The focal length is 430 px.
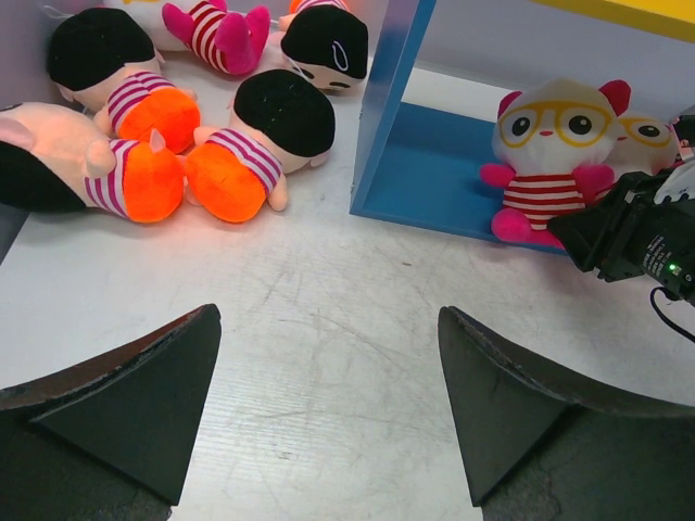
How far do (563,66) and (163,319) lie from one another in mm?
686

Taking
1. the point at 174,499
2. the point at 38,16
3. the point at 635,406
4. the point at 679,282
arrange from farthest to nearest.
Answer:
the point at 38,16 > the point at 679,282 > the point at 174,499 > the point at 635,406

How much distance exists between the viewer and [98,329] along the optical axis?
378mm

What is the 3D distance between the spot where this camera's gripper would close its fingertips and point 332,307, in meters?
0.28

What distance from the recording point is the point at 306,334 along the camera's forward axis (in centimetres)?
41.2

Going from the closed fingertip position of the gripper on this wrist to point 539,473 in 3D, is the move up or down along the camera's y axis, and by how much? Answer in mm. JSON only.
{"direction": "down", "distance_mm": 19}

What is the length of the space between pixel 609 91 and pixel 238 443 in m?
0.50

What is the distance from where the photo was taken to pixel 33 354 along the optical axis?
35.9 centimetres

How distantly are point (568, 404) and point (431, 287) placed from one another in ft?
1.32

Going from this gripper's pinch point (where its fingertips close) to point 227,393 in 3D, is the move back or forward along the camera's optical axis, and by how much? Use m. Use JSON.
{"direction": "forward", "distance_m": 0.223}

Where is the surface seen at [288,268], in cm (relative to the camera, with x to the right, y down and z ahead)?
(-5.9, 0.3, 44.3)

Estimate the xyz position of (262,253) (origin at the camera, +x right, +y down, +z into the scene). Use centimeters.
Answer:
(-8.7, -1.2, 44.6)

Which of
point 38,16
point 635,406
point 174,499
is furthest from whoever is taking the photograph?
point 38,16

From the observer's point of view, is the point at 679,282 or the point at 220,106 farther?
the point at 220,106

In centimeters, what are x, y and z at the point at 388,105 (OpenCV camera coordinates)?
(3.6, -13.4, 35.7)

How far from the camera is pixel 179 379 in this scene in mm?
113

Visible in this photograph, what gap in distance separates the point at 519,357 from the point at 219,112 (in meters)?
0.52

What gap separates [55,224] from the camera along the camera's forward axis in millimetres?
419

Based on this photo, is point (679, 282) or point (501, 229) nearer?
point (679, 282)

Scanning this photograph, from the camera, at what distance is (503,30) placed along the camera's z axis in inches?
24.75

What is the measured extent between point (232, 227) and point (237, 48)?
22.6 centimetres

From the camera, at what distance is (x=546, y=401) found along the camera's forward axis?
0.235ft

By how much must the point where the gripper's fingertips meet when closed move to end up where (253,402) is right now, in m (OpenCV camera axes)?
(-0.075, 0.103, 0.224)

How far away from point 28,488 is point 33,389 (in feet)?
0.07

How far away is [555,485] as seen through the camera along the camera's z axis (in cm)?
6.8

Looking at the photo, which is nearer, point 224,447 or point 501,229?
point 224,447

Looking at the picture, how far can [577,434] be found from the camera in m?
0.06
